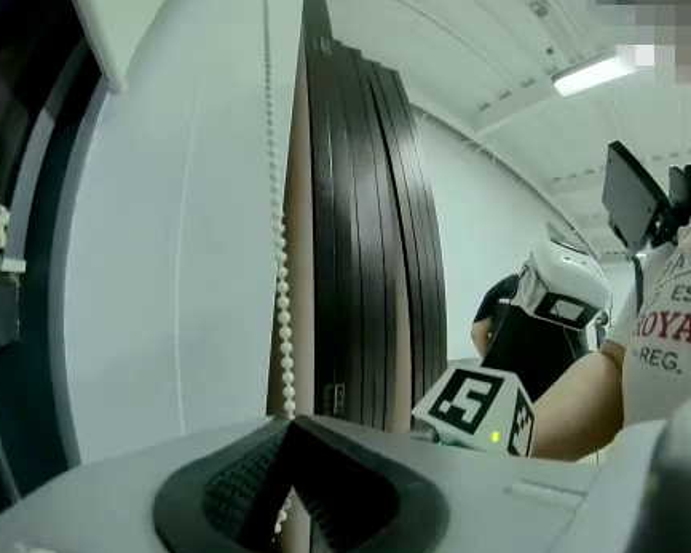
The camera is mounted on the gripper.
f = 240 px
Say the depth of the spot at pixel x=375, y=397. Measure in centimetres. 50.0
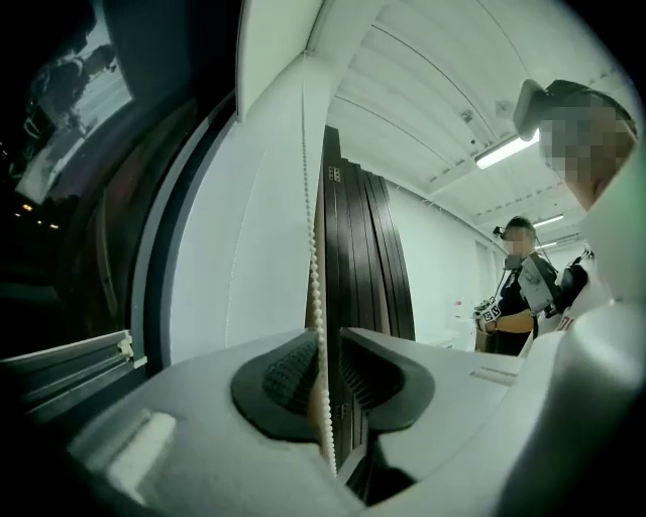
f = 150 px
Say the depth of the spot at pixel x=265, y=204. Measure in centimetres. 28.3
